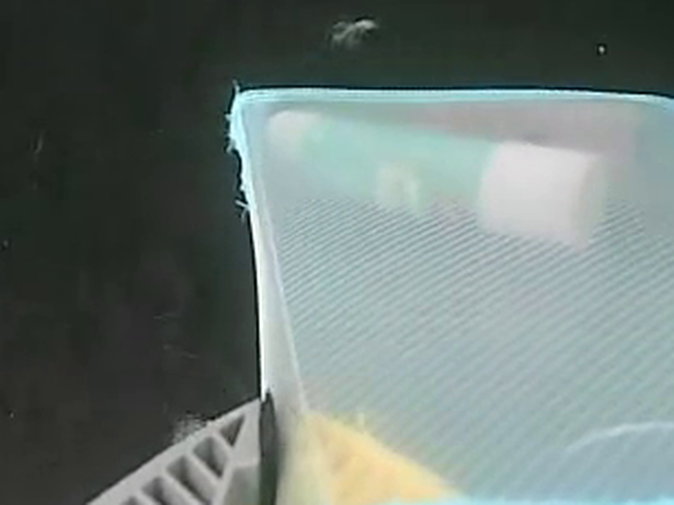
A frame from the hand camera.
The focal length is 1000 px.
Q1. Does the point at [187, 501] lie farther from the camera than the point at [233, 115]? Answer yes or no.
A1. No.

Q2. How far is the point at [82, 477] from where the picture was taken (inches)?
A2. About 11.2 inches.

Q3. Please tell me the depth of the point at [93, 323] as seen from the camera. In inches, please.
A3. Maybe 11.2 inches.

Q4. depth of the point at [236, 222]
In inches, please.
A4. Around 11.2 inches.

